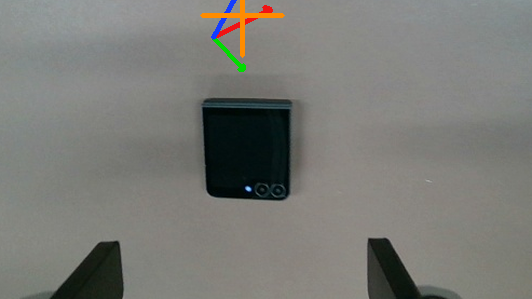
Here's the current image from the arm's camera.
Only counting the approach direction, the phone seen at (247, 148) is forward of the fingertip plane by 0.172 m.
